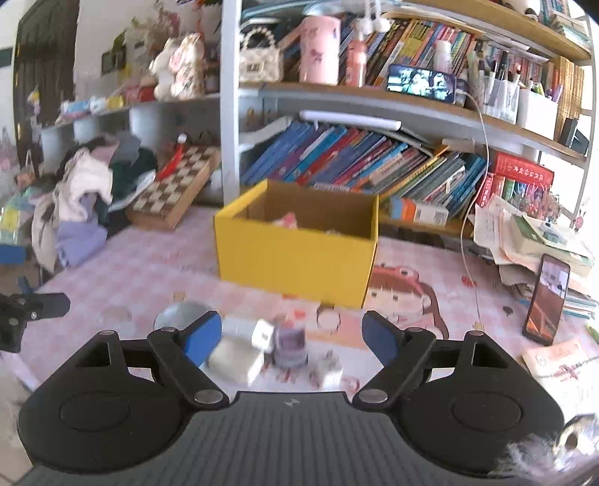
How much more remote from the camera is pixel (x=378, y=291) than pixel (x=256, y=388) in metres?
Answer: approx. 0.164 m
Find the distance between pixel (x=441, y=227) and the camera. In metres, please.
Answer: approx. 0.601 m
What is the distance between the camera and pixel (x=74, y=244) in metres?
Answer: approx. 0.456 m
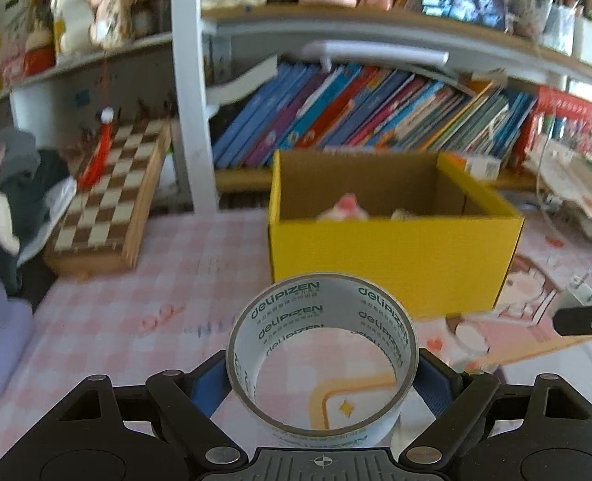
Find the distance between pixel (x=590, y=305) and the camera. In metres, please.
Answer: approx. 0.150 m
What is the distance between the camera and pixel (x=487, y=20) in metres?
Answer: approx. 0.419 m
